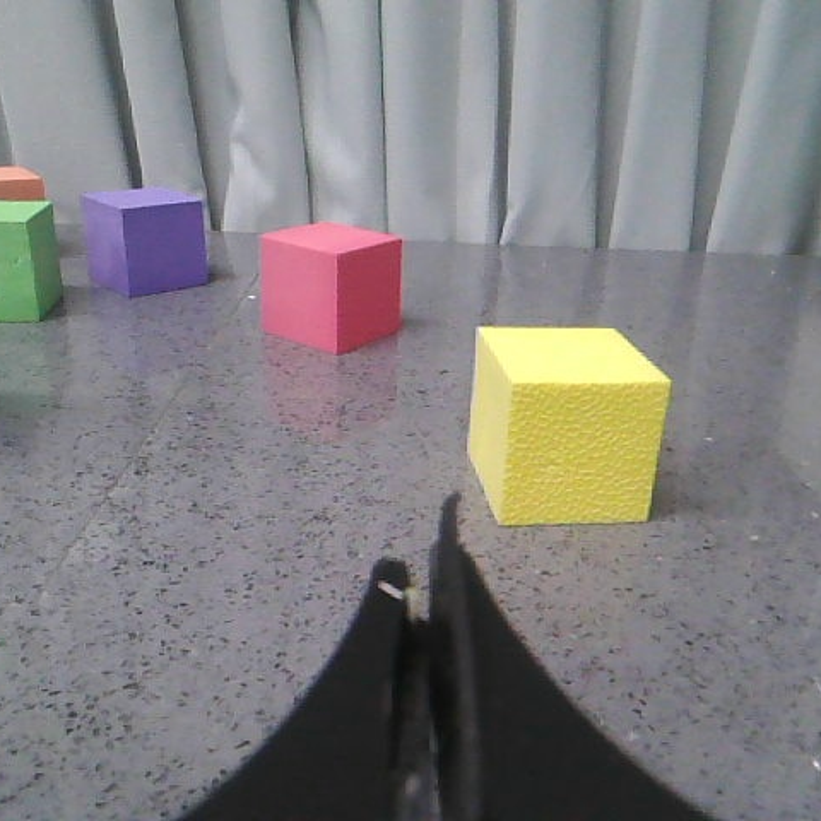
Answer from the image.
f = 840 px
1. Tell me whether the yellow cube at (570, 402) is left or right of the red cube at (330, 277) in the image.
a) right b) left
a) right
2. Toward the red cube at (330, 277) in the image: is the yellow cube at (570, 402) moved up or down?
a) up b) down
a) up
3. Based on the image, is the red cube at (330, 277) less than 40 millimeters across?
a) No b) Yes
a) No
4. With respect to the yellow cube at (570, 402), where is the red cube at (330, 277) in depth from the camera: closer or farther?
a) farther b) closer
a) farther
